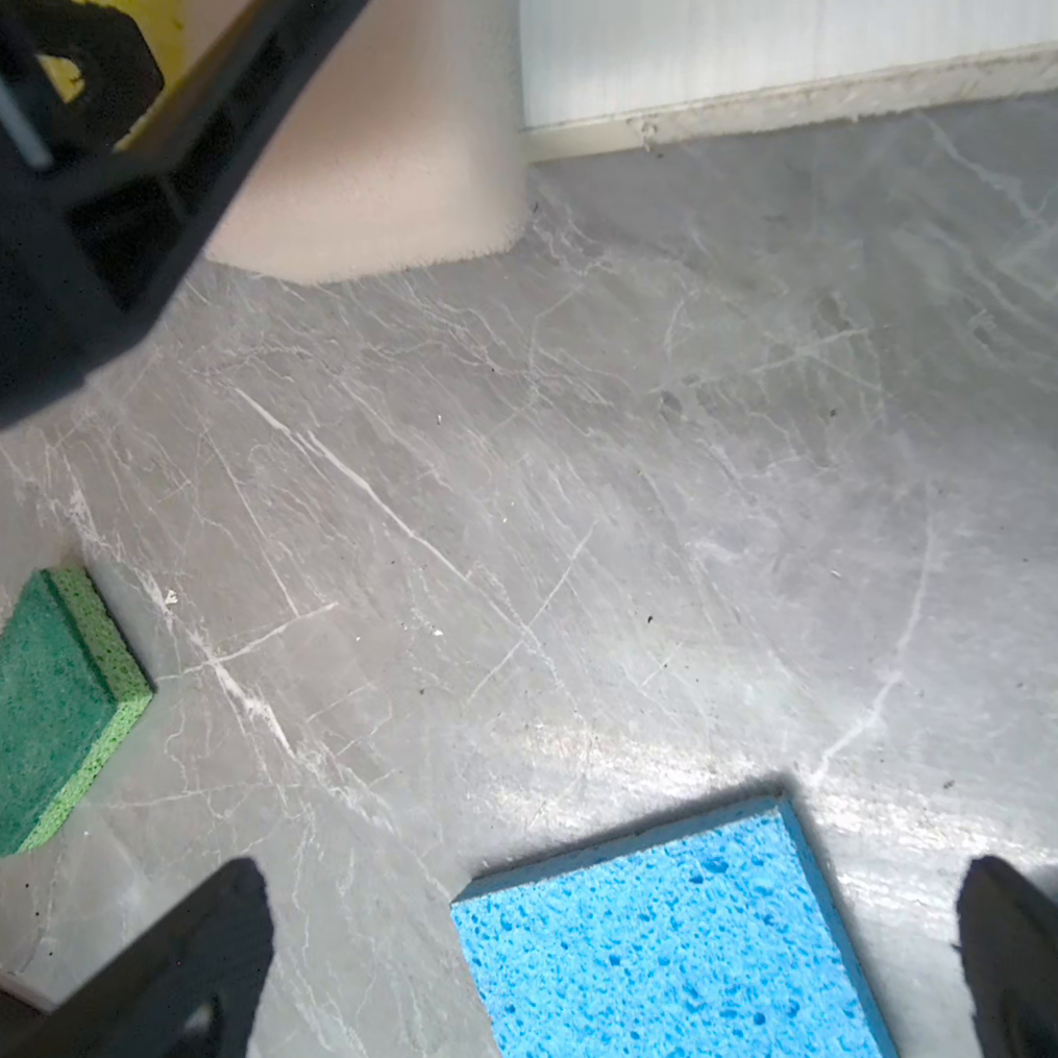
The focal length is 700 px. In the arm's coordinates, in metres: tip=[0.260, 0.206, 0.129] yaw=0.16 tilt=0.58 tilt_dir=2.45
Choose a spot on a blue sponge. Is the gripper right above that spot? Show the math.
Blue sponge: at (672, 988)
Spot straight below the gripper: (777, 670)
Error right in the picture ≈ -0.027 m
Error up in the picture ≈ -0.090 m
Picture right, in the arm's axes = (cos(yaw), sin(yaw)) = (cos(0.16), sin(0.16)) = (0.987, 0.159)
Picture up, in the arm's axes = (-sin(yaw), cos(yaw)) = (-0.159, 0.987)
Move = error right * picture right + error up * picture up = -0.027 * (0.987, 0.159) + (-0.090) * (-0.159, 0.987) = (-0.012, -0.093) m
New position = tip + move = (0.260, 0.206) + (-0.012, -0.093) = (0.248, 0.113) m
Length of the move = sqrt((-0.012)^2 + (-0.093)^2) = 0.094 m
Lined up (within 0.02 m)? 0.094 >= 0.02, so no
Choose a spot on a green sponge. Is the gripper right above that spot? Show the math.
Green sponge: at (41, 718)
Spot straight below the gripper: (777, 670)
Error right in the picture ≈ -0.318 m
Error up in the picture ≈ -0.052 m
Picture right, in the arm's axes = (cos(yaw), sin(yaw)) = (cos(0.16), sin(0.16)) = (0.987, 0.159)
Picture up, in the arm's axes = (-sin(yaw), cos(yaw)) = (-0.159, 0.987)
Move = error right * picture right + error up * picture up = -0.318 * (0.987, 0.159) + (-0.052) * (-0.159, 0.987) = (-0.306, -0.102) m
New position = tip + move = (0.260, 0.206) + (-0.306, -0.102) = (-0.046, 0.104) m
Length of the move = sqrt((-0.306)^2 + (-0.102)^2) = 0.323 m
Lined up (within 0.02 m)? 0.323 >= 0.02, so no
